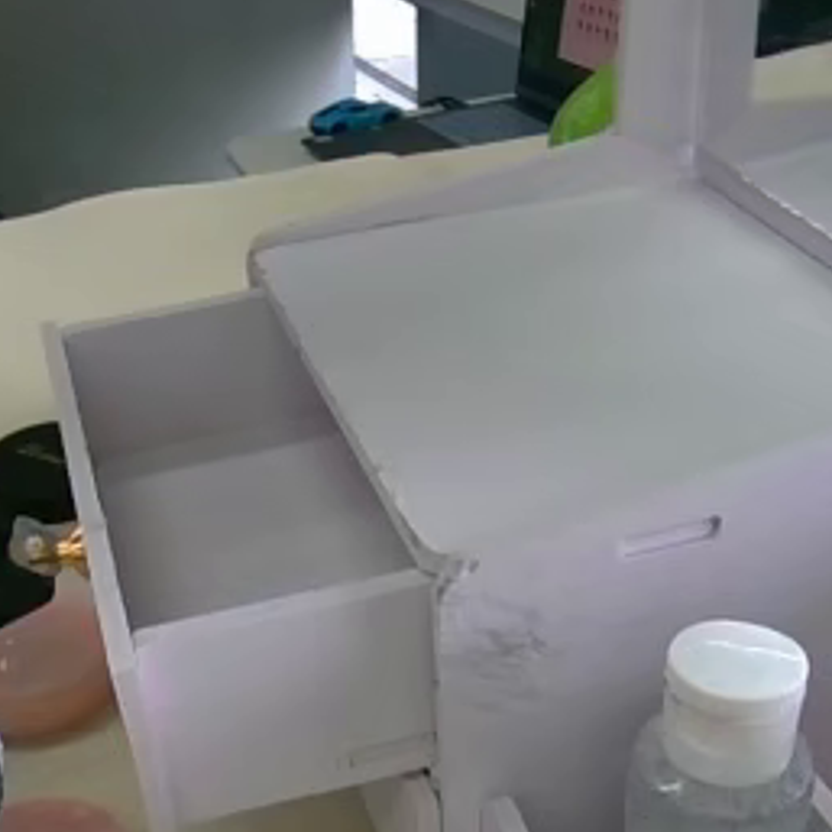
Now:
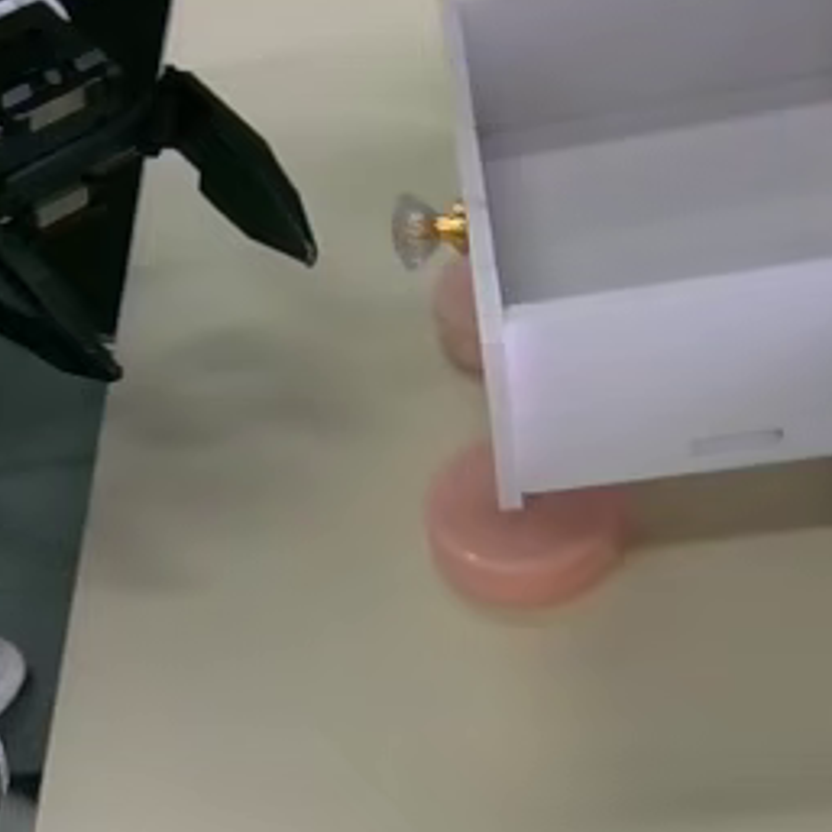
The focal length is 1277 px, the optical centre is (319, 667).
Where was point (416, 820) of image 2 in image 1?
out of view
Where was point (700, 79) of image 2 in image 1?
[157, 435]
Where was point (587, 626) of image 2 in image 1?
out of view
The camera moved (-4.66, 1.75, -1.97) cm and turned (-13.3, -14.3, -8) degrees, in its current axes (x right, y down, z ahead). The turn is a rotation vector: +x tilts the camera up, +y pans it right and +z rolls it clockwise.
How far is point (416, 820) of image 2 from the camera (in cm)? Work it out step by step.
In image 1: out of view, so can't triangulate
Depth ≈ 30.1 cm
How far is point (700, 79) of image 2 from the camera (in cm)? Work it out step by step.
In image 1: (157, 435)
Lens distortion: small
With the camera's turn undone = (157, 435) rotated by (13.3, 14.3, 8) degrees = (536, 108)
Parallax in x = 536 − 700 = -164 px
Pixels from centre = 536 − 319 = 217 px
Depth = (focal length × move right − pixels from centre × move ahead) ÷ parallax = (1277 × (-4.66) − 217 × (-1.97)) ÷ (-164) = (-5950.82 − (-427.49)) ÷ (-164) = -5523.33 ÷ (-164) = 33.7 cm
